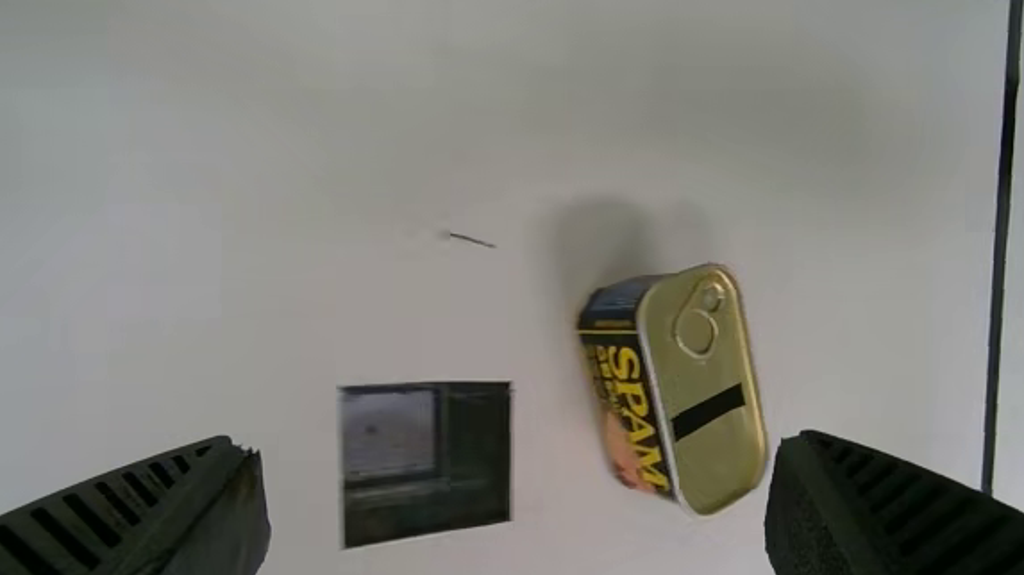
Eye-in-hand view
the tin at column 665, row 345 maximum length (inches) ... 3.8
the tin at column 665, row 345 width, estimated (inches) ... 2.6
